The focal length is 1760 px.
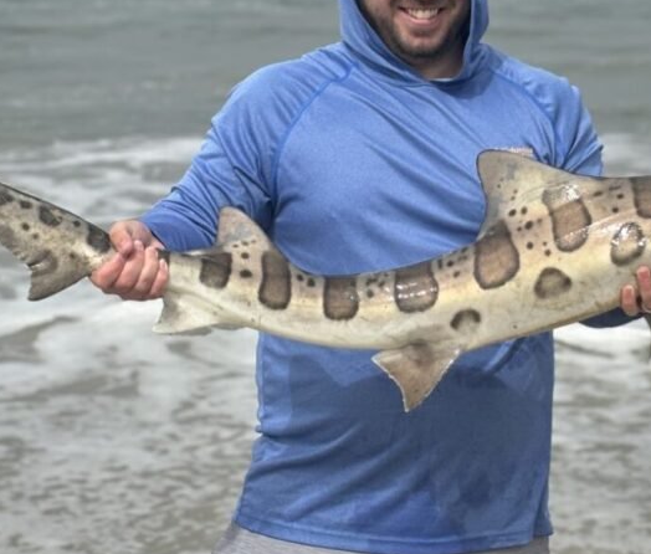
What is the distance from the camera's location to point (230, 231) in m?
3.41

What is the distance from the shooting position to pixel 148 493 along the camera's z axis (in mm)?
6798

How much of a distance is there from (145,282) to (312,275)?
1.10ft

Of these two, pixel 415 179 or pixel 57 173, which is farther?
pixel 57 173

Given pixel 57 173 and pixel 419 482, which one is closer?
pixel 419 482

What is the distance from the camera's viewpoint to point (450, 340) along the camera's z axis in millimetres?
3401

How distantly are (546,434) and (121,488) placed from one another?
342 cm

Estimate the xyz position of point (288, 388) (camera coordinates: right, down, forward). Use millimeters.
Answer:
(-75, 228, 3640)

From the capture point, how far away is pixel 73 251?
10.7 feet

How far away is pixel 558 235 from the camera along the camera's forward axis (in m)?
3.42

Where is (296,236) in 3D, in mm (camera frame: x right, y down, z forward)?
(-60, -83, 3622)

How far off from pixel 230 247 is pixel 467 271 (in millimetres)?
459

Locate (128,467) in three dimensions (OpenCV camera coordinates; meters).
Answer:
(-0.78, 0.75, 7.05)

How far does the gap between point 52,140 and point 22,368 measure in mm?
5219

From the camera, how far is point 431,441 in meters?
3.57

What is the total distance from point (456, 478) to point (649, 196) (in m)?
0.69

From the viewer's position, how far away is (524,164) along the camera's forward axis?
339 centimetres

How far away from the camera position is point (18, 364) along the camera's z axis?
8.17m

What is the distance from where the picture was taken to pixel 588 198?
345 centimetres

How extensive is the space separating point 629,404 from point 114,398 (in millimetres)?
2257
